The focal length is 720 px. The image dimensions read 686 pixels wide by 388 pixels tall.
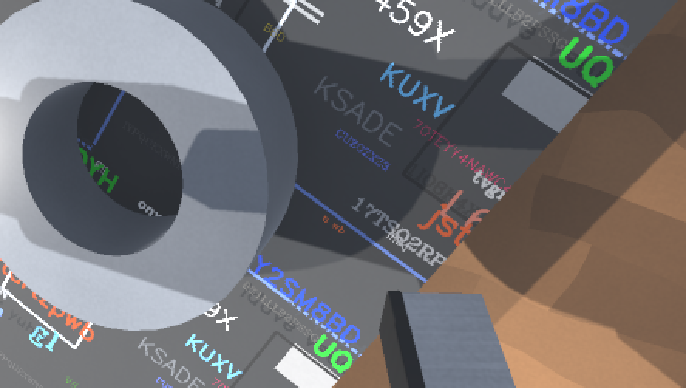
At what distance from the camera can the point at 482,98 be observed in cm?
12.4

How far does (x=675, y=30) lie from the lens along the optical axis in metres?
0.14

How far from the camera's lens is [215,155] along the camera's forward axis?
11.6 cm

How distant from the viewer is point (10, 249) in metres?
0.13

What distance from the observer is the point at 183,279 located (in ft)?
0.41

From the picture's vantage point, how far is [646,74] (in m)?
0.14

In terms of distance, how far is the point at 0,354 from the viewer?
166 mm

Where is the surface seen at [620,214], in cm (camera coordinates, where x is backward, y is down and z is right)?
(-15.0, 0.3, 5.2)

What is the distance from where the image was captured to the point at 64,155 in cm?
13.7

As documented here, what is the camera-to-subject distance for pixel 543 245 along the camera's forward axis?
0.15m
